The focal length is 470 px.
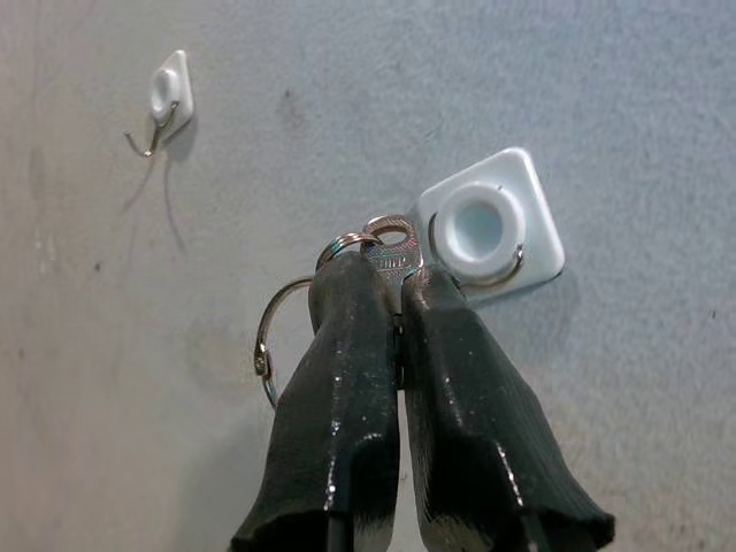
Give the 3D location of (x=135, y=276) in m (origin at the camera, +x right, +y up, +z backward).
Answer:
(-0.158, -0.003, -0.320)

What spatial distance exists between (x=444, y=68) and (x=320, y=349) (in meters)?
0.134

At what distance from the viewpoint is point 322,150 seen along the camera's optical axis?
20.7 cm

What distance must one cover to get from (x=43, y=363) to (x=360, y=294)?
0.493m

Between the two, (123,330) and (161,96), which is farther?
(123,330)

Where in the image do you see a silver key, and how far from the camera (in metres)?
(393, 254), 0.128 metres

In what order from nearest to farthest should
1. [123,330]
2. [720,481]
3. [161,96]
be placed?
[720,481] < [161,96] < [123,330]

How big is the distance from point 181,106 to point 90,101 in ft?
0.455

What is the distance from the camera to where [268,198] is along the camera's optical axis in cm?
23.1

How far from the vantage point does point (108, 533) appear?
35.8 centimetres

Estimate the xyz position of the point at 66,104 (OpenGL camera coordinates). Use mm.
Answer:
(-255, 143, -396)

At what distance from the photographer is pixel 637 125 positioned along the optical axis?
0.130 m

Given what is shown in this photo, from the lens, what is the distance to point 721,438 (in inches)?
4.82

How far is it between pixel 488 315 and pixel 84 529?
411 millimetres

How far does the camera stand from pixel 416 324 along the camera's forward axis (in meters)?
0.077

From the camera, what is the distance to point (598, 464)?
14.1 cm

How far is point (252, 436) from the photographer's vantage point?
0.244 metres

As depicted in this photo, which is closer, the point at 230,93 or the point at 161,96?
the point at 230,93
